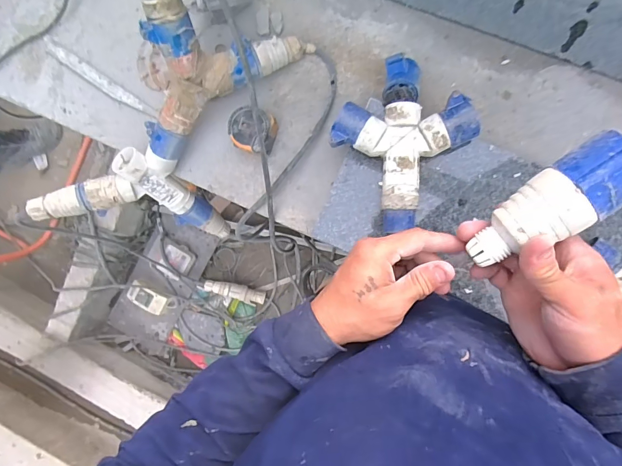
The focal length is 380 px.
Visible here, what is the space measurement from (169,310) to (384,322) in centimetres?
120.4

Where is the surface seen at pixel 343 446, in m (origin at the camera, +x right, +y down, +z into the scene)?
(0.018, 0.116, 0.207)

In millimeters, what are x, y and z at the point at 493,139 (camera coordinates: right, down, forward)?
(265, -136, 553)

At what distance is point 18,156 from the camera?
1364mm

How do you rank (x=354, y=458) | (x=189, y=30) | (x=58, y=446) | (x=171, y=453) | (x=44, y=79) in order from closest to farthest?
1. (x=354, y=458)
2. (x=171, y=453)
3. (x=189, y=30)
4. (x=44, y=79)
5. (x=58, y=446)

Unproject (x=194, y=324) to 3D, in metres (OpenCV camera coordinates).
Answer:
(-0.418, 0.328, 1.363)

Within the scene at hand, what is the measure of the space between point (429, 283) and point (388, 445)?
0.133 m

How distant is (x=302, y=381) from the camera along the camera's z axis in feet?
1.015

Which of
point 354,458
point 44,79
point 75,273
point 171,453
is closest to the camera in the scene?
point 354,458

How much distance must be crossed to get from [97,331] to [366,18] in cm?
133.6

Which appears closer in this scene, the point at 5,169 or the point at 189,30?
the point at 189,30

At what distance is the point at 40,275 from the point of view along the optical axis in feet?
4.657

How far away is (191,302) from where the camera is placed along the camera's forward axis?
4.409 ft

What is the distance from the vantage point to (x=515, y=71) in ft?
1.809

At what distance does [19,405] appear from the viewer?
1.415m

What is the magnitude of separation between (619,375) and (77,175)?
157.5 cm

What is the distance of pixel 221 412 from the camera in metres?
0.308

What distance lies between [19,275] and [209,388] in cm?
149.1

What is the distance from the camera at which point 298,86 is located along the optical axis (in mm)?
603

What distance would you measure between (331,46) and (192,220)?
15.10 inches

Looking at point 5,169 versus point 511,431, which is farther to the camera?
point 5,169

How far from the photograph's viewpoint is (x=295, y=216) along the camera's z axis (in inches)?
24.19

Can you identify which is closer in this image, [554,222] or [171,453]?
[554,222]
